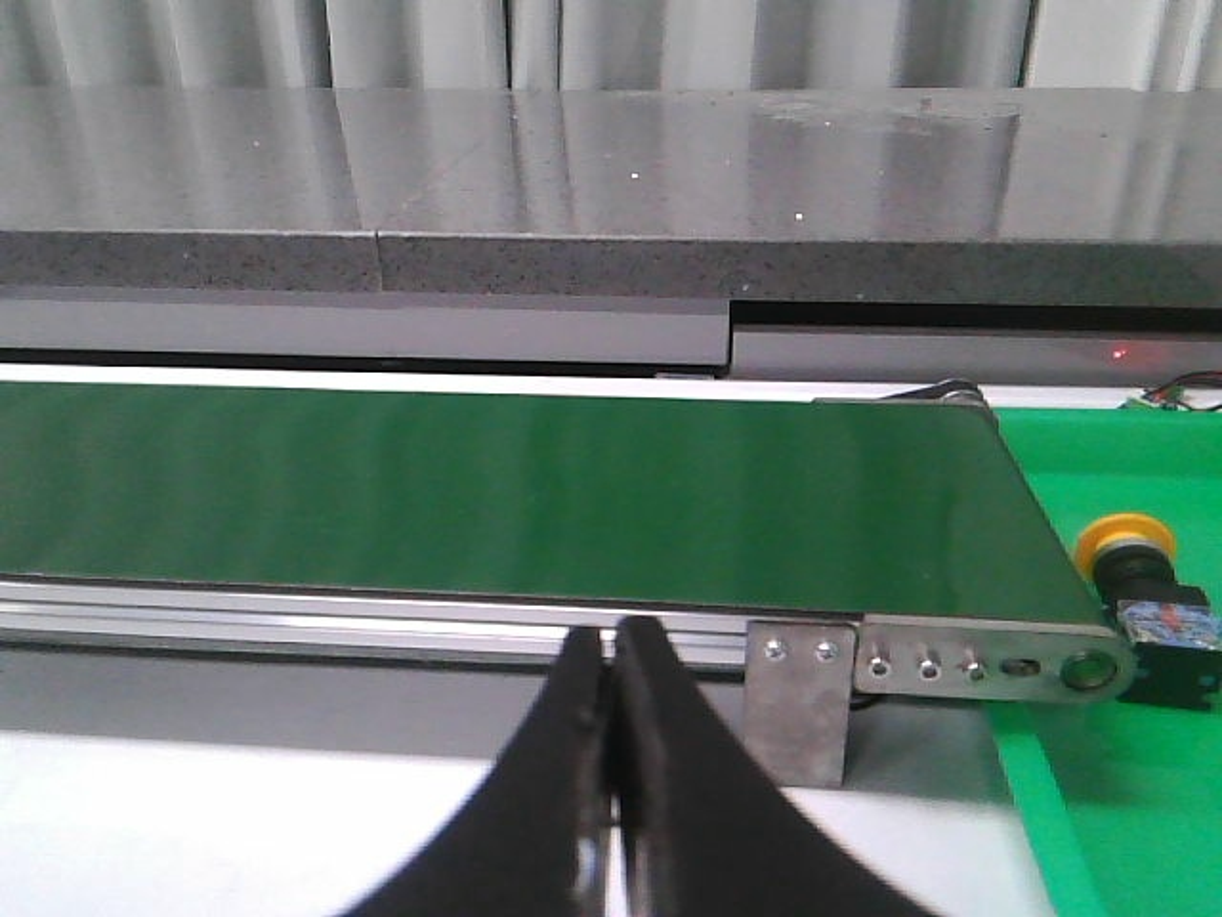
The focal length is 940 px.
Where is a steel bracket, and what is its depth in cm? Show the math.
Position in the image: (800, 717)
Edge pixels: (744, 700), (848, 707)
Size in the image = sqrt((848 - 744)**2 + (707 - 700)**2) = 104 px
Actual size ~ 3.3 cm
Depth = focal length * actual size / size in the image = 940 * 3.3 / 104 = 29.8 cm
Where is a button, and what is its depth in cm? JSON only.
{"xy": [1137, 575], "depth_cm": 36.8}
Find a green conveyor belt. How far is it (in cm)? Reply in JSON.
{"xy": [499, 497], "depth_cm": 35.3}
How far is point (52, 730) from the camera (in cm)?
34.9
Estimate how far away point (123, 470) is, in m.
0.376
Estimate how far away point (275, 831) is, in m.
0.309
